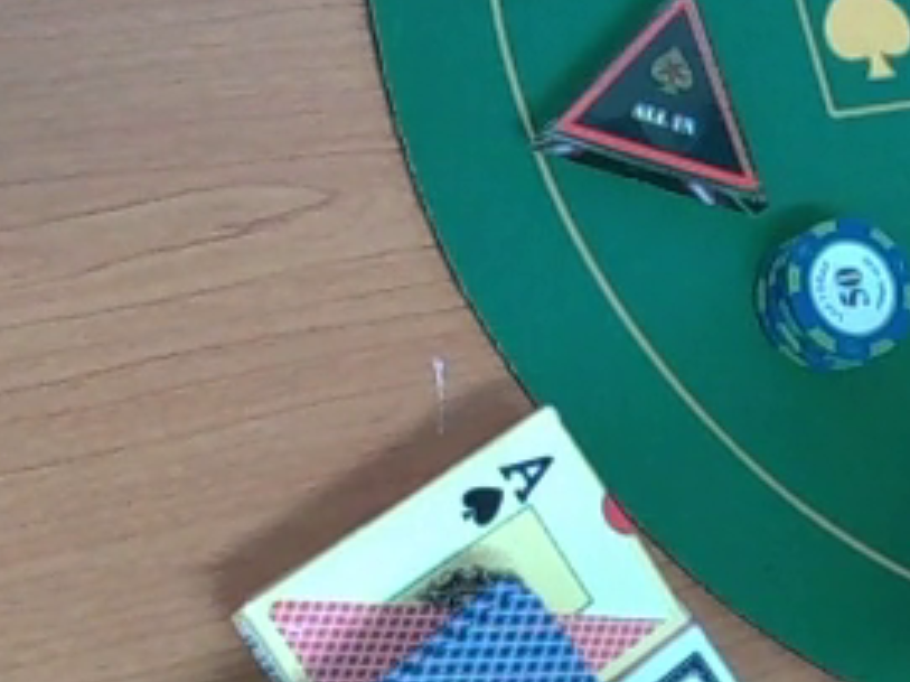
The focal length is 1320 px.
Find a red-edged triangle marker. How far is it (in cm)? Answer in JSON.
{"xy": [653, 115], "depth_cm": 35.8}
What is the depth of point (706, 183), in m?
0.36
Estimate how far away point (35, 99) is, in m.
0.33
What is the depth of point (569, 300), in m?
0.35
